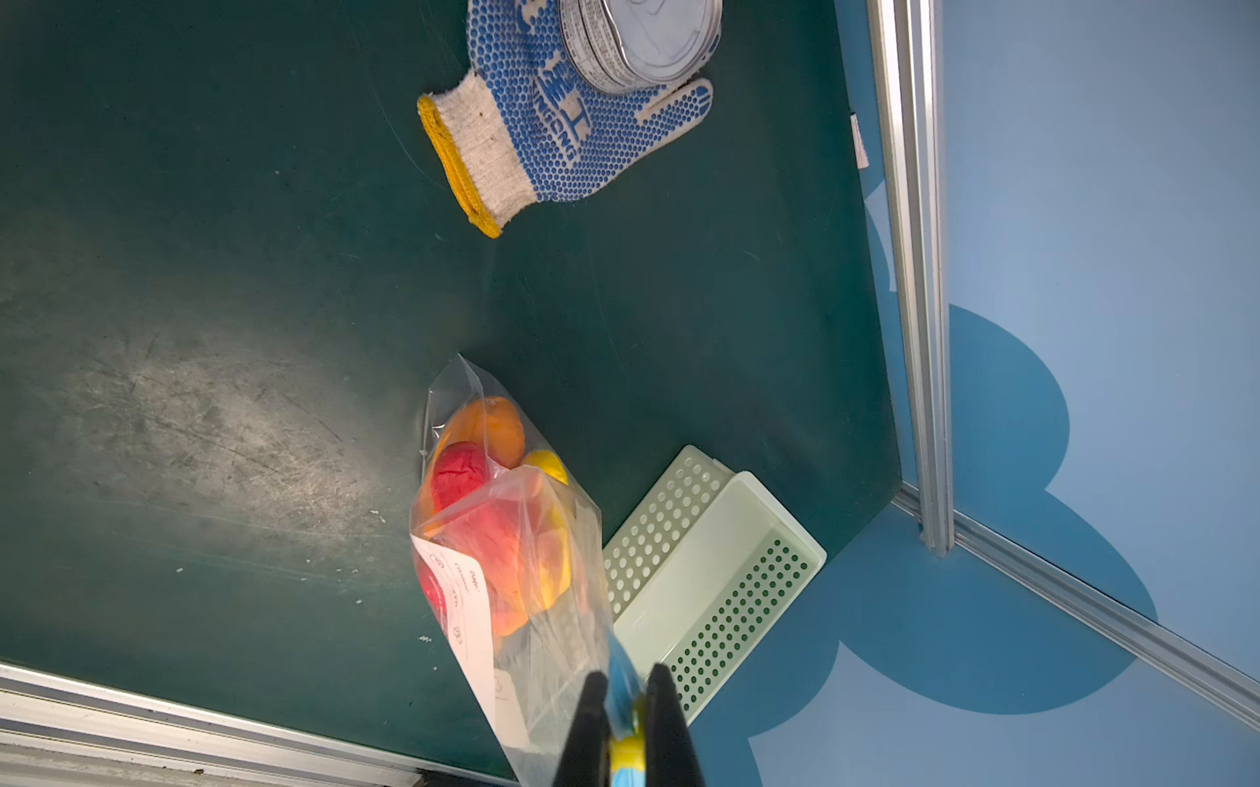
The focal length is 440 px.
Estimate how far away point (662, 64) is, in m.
0.242
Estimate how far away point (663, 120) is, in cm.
31.2
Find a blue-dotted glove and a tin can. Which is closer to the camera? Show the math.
Blue-dotted glove: pixel (535, 138), depth: about 28.0 cm
Tin can: pixel (636, 44), depth: about 23.4 cm
Comparison: 23.4 < 28.0
Answer: tin can
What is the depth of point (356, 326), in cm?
28.7
